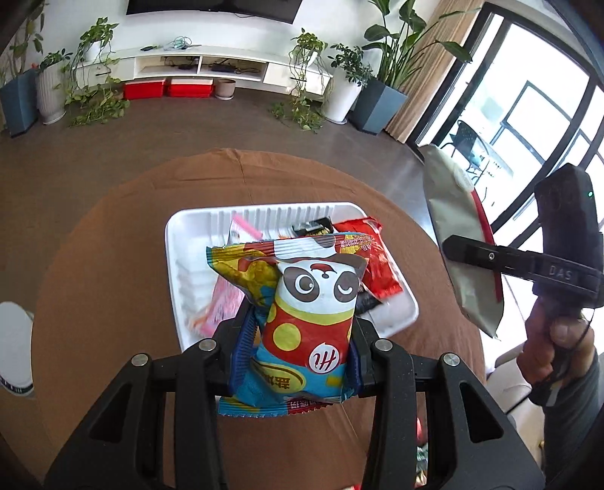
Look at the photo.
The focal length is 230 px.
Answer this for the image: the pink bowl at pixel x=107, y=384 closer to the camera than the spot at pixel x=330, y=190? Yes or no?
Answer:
no pink bowl in view
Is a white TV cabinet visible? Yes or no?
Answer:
yes
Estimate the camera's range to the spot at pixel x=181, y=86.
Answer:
~54.7 inches
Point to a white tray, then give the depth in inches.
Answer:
x=177, y=241, 10.1 inches
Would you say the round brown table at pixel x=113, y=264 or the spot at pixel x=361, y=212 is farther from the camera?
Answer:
the spot at pixel x=361, y=212
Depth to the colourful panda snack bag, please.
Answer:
~3.2 inches
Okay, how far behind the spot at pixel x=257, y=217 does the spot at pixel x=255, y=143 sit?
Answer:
~42.1 inches
